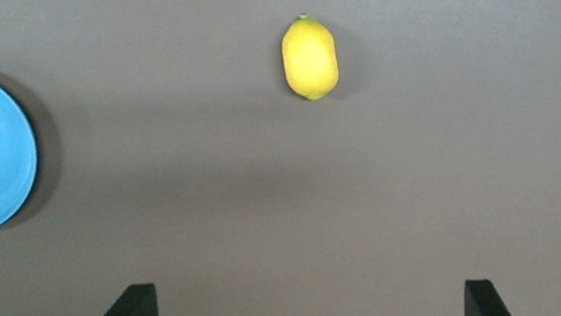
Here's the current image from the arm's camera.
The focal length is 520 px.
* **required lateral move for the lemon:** left
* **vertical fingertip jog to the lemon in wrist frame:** 7.3 centimeters up
